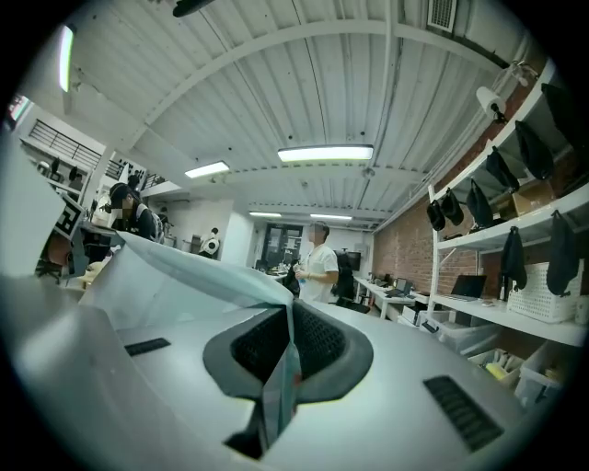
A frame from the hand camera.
Distance from camera to the spot at (359, 237) minus distance to the spot at (358, 209): what is it?
Depth-wise, the spot at (359, 237) exceeds the spot at (358, 209) by 0.70 meters.
How much distance separates the camera from the spot at (338, 228)?
The distance between the camera and the spot at (338, 228) comes out to 4.77 meters.
What distance is the spot at (224, 224) from the camera at?
From the lens, the spot at (224, 224) is about 4.32 meters away.
I want to know how far the spot at (301, 277) is from the camera.
The spot at (301, 277) is at a depth of 1.21 meters.
Distance from the spot at (359, 237) to the spot at (301, 277)?
The distance from the spot at (301, 277) to the spot at (359, 237) is 3.99 meters.
Taking 0.7 meters as the threshold, is the spot at (283, 151) beyond it from the camera? (Y/N)
Y
How far is the spot at (240, 137) from where the picture was taken?
The spot at (240, 137) sits 1.89 meters from the camera.
Report the point-to-point distance between the spot at (283, 151) and the spot at (224, 224).
The segment joining the spot at (283, 151) and the spot at (224, 224) has a length of 3.53 meters.
